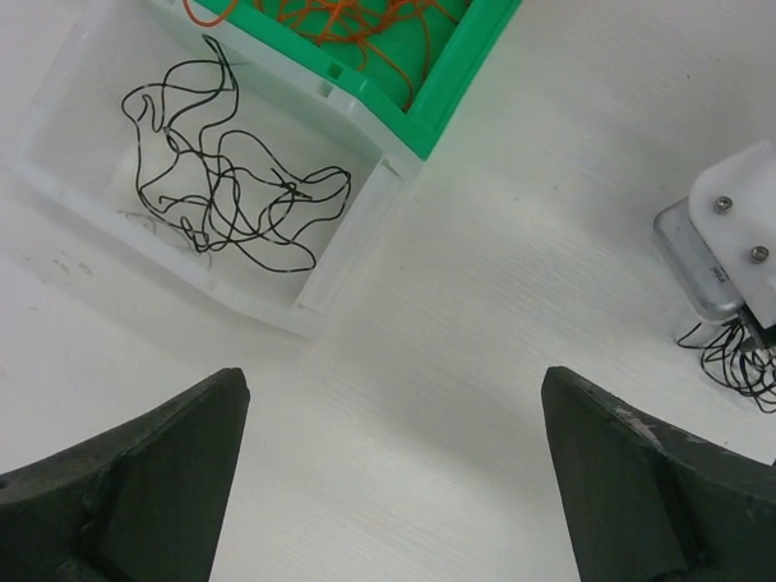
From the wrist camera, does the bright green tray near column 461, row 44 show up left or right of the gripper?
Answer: right
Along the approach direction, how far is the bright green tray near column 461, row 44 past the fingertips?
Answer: 221 mm
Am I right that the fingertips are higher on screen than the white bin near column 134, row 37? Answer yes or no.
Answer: no
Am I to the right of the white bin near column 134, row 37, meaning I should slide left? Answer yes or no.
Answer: yes
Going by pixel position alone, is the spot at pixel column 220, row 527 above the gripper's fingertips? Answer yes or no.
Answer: no
